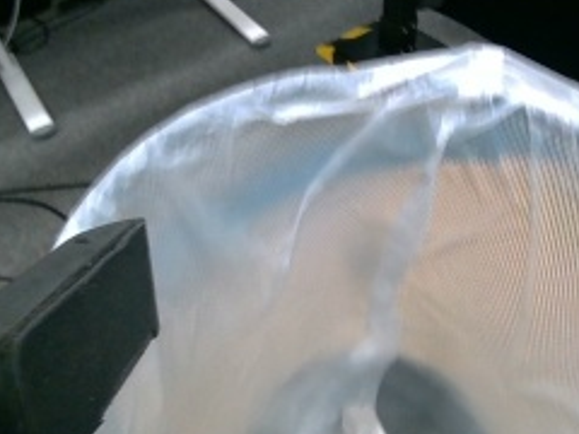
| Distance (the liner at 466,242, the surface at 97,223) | 18.9 centimetres |
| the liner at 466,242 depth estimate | 28.5 centimetres |
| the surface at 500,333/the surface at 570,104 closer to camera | The surface at 570,104 |
